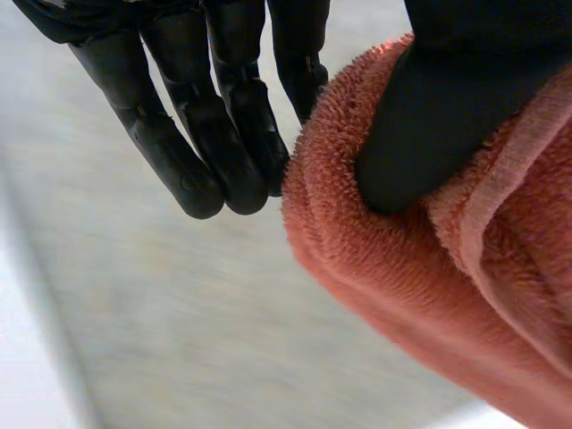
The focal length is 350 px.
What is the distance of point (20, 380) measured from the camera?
1.471 feet

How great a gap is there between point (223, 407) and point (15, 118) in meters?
0.556

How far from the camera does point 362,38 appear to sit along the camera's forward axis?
22.07 inches

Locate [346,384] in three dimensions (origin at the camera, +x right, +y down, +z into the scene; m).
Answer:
(0.088, 0.247, 0.514)

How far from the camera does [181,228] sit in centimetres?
53.7

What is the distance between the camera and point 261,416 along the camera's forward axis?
51.2cm

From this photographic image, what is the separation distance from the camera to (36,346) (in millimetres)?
482

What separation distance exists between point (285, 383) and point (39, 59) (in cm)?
64.1

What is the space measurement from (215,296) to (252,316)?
63 millimetres

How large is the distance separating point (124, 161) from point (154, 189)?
6.5cm

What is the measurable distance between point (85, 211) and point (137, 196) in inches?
3.30

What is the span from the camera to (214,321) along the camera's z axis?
1.720 feet

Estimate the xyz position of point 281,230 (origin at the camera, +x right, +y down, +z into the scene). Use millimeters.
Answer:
(-7, 19, 534)

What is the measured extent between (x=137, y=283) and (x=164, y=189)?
14.9cm

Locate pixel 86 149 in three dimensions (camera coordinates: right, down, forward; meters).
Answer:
(-0.316, -0.107, 0.548)

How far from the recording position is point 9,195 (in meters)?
0.541

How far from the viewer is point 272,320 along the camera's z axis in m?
0.523

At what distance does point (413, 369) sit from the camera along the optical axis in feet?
1.688
